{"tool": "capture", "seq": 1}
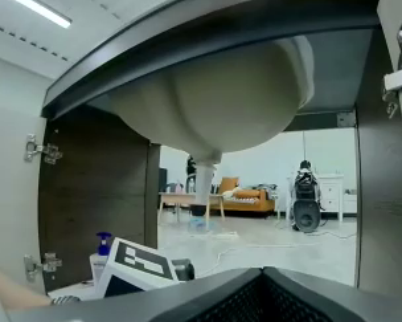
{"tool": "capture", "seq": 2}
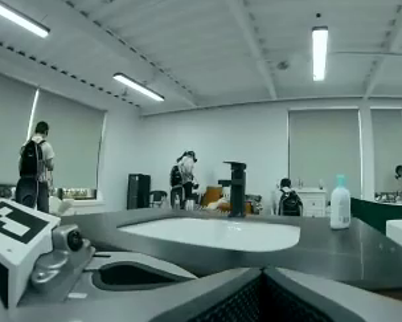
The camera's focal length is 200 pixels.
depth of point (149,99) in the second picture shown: 525 centimetres
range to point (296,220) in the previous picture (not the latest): 226 centimetres
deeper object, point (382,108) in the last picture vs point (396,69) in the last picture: Point (382,108) in the last picture
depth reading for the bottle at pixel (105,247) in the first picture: 50 centimetres
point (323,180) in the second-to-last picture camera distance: 291 centimetres
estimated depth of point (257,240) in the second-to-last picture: 195 centimetres
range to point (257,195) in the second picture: 399 centimetres
